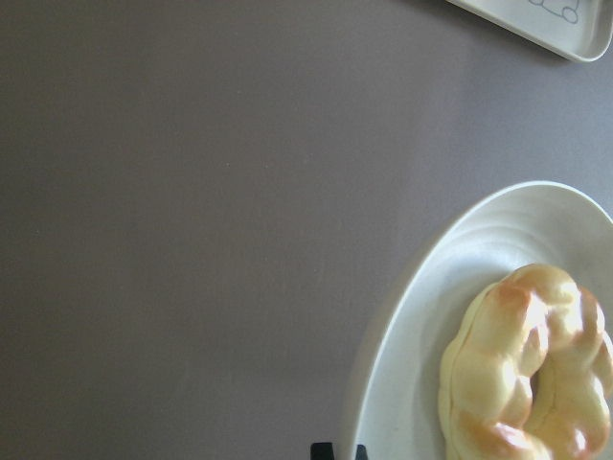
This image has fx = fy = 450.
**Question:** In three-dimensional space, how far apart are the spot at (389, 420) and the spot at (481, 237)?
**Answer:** ~3.3 in

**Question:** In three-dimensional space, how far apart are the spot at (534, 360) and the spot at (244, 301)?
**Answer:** ~6.9 in

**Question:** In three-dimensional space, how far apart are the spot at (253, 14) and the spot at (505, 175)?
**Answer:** ~9.1 in

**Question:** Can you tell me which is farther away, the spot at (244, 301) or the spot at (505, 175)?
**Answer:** The spot at (505, 175)

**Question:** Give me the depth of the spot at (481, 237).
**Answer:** ~7.5 in

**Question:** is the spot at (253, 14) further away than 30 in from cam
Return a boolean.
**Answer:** False

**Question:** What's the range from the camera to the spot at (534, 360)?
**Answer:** ~6.9 in

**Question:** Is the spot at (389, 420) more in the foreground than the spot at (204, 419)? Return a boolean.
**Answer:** True

